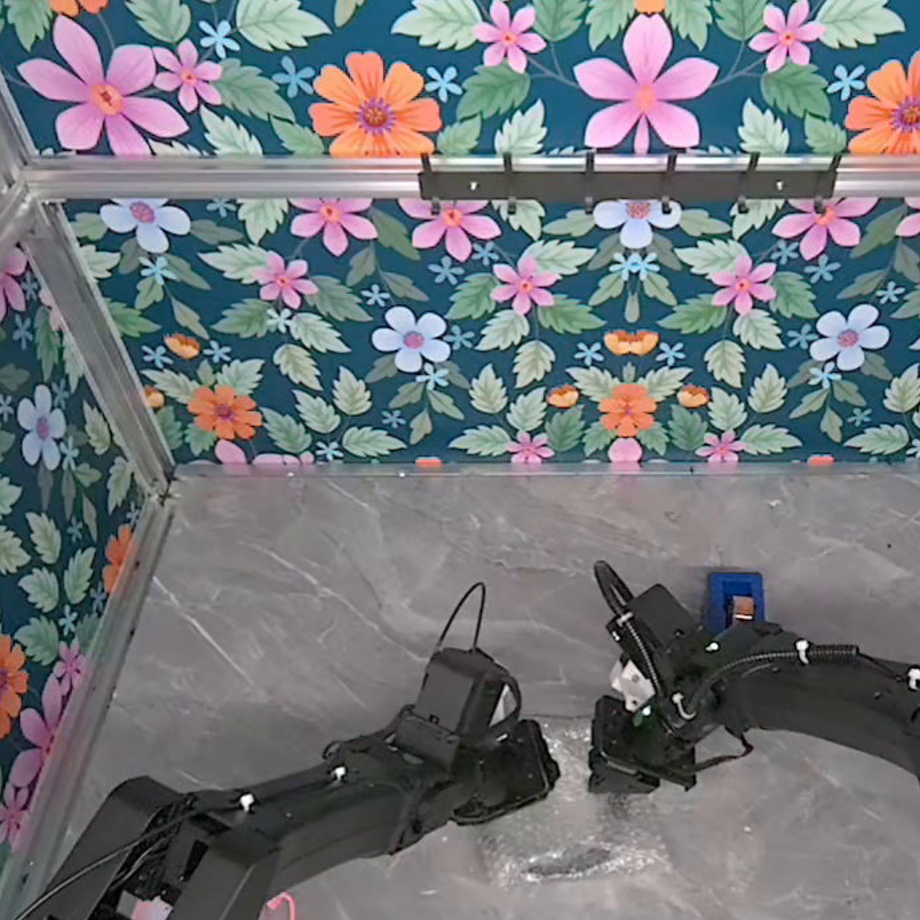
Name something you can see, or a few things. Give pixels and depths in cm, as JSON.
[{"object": "black dinner plate", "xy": [580, 860], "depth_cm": 88.6}]
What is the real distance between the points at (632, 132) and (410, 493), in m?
0.50
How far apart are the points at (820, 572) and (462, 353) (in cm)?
48.5
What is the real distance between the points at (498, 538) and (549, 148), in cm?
43.5
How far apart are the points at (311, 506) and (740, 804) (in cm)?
62.7
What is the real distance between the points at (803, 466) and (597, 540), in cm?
30.1
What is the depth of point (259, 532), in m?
1.18
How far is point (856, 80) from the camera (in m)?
0.89
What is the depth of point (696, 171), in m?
0.95
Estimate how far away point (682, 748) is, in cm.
84.2
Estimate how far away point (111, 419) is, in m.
1.17
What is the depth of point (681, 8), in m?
0.85
